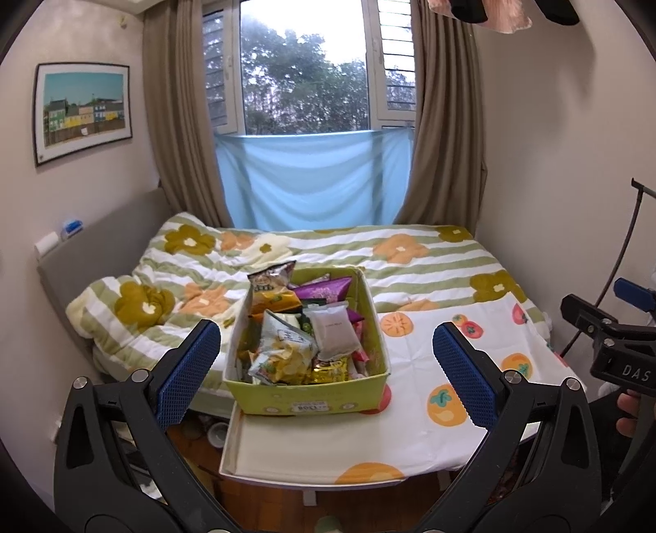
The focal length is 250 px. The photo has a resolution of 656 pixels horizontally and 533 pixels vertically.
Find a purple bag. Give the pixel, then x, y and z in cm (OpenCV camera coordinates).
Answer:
[324,289], at (-0.6, 7.6, 50.7)

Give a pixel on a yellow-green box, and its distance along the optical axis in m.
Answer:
(312, 400), 0.332 m

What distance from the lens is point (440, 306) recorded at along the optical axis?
866 mm

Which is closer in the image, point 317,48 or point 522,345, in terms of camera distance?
point 522,345

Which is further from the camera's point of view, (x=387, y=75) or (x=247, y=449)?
(x=387, y=75)

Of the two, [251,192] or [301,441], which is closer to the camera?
[301,441]

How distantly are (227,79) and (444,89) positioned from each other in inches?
54.42

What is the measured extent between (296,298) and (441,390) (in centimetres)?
33.7

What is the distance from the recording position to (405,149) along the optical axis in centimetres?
155.2

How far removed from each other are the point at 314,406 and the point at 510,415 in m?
0.364

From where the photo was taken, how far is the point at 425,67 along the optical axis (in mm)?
1128

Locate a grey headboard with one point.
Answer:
(94, 254)

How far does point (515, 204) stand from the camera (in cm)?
104.5

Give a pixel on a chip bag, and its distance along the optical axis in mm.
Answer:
(283, 357), 328 mm

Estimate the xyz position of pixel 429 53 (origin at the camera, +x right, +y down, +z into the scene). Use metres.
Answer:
(0.601, -1.170, 1.060)

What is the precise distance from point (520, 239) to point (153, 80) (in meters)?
2.382

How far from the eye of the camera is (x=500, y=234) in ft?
3.987

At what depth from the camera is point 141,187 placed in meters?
1.237

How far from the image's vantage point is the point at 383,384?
33.7 centimetres

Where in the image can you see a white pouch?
(333, 330)

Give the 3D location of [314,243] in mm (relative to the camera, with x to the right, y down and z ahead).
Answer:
(-70, -43, 1362)

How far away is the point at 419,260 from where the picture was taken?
1161mm
